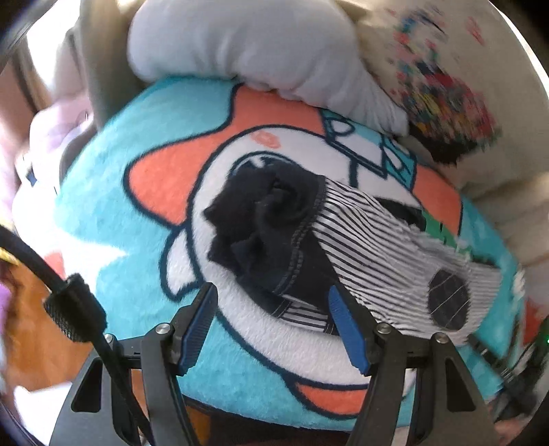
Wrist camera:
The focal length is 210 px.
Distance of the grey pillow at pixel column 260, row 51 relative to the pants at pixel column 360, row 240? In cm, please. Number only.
23.0
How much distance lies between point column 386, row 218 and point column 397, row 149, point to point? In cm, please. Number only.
15.5
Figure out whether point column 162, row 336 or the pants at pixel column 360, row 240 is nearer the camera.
point column 162, row 336
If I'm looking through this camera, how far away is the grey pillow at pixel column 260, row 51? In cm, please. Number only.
17.5
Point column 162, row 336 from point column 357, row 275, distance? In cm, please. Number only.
16.1
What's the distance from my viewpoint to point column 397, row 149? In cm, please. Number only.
27.1
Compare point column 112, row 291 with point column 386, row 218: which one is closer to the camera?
point column 112, row 291
